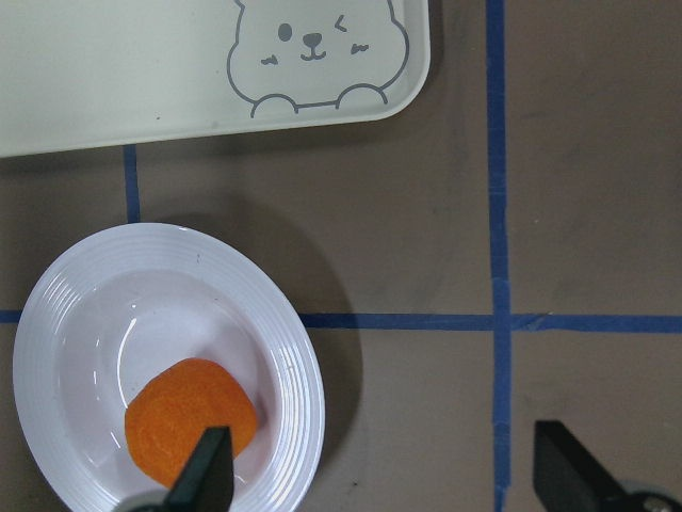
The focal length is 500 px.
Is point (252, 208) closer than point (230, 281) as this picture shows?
No

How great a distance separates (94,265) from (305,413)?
0.541 ft

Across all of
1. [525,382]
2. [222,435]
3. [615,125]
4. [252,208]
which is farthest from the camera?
[252,208]

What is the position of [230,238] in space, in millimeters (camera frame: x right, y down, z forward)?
(-74, -12, 328)

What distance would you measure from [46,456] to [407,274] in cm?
27.8

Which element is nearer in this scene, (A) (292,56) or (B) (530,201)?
(B) (530,201)

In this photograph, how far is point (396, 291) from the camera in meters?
0.305

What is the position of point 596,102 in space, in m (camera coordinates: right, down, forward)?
(0.138, -0.084, 0.270)

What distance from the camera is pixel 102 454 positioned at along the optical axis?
343 mm

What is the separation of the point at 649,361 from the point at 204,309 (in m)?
0.268

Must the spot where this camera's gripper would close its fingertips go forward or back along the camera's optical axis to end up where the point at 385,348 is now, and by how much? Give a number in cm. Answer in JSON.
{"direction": "forward", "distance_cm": 15.0}

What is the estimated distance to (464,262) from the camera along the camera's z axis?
295 millimetres

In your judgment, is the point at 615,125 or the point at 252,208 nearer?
the point at 615,125

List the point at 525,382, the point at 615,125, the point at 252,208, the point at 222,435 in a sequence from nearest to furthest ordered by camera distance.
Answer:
the point at 222,435, the point at 615,125, the point at 525,382, the point at 252,208

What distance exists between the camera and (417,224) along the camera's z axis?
0.299 meters

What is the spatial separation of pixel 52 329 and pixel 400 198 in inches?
9.75

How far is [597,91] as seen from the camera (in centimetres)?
27.0

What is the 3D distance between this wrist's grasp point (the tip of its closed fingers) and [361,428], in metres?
0.167

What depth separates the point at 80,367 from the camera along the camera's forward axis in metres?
0.342

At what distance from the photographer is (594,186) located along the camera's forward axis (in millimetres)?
275

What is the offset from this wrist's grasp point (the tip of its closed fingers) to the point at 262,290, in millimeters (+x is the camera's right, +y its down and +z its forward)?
(-59, -37, 131)

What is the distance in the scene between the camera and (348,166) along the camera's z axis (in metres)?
0.305

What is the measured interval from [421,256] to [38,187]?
11.01 inches

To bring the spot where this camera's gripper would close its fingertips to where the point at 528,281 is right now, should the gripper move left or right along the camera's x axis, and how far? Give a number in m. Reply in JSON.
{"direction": "right", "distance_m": 0.095}

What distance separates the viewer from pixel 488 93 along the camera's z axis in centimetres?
28.3

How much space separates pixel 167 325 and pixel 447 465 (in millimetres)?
203

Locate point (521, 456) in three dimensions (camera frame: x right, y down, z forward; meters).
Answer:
(0.107, 0.120, 0.297)
